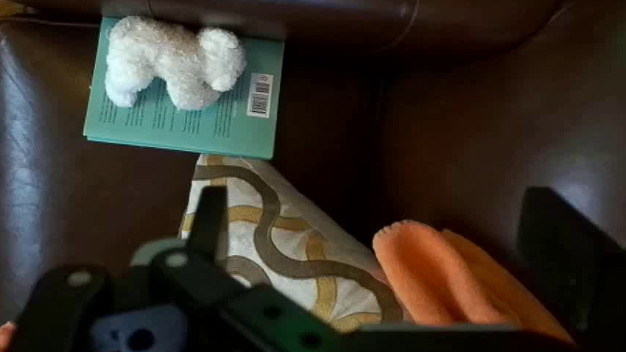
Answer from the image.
| pixel of the green book | column 182, row 125 |
| the spot at column 500, row 21 distance from viewpoint | 580 mm |
